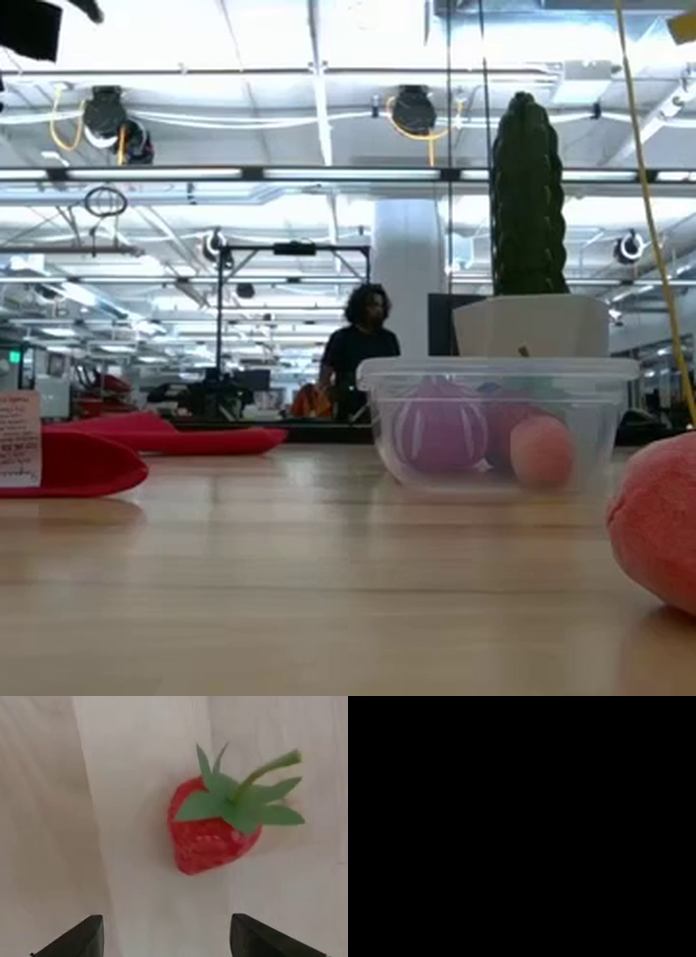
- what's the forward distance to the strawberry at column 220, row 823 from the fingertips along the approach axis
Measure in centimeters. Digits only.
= 1.6
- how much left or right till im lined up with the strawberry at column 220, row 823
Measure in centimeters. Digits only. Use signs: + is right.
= 1.9
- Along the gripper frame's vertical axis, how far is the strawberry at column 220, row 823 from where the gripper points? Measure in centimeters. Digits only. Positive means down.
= -3.1
